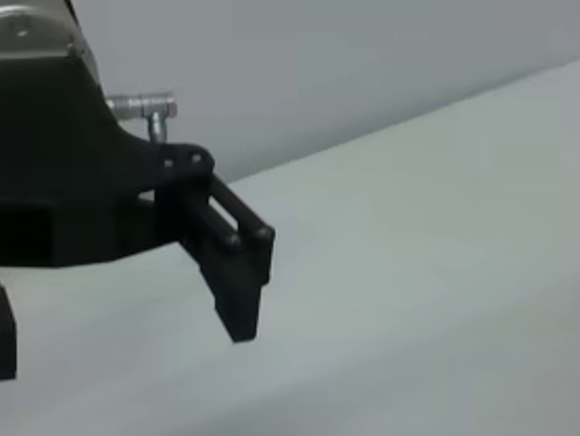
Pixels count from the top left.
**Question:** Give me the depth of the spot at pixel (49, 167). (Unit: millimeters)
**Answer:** 379

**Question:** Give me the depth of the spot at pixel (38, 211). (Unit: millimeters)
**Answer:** 373

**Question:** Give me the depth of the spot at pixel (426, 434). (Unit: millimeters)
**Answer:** 531

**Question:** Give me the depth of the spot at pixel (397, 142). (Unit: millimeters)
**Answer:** 902

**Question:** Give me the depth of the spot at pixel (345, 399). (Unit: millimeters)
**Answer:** 578

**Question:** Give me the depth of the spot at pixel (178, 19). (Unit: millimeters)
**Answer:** 893

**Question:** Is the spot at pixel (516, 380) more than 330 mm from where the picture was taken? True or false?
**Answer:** true

